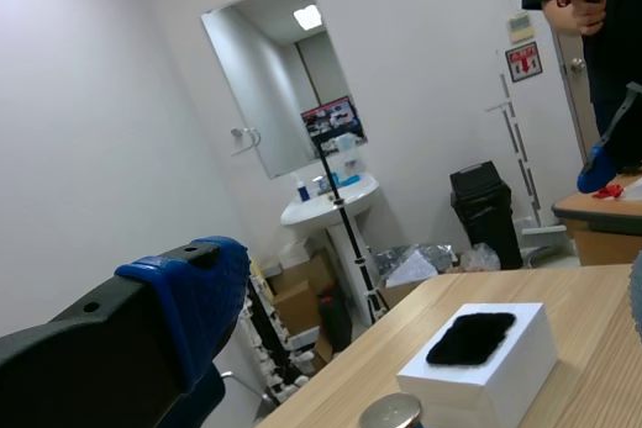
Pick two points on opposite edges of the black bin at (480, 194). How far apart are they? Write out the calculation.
Actual size ≈ 26.0 cm
Edges: (462, 222), (511, 213)
Apparent size = √((511 - 462)² + (222 - 213)²) = 50 px
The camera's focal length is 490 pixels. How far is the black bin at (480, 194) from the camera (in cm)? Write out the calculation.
Depth = focal length × actual size / apparent size = 490 × 26.0 / 50 = 254.8 cm
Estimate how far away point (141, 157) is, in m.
1.918
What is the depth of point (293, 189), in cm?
272.2
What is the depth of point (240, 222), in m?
2.577
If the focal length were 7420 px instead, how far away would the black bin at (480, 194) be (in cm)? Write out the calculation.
Depth = focal length × actual size / apparent size = 7420 × 26.0 / 50 = 3858.4 cm
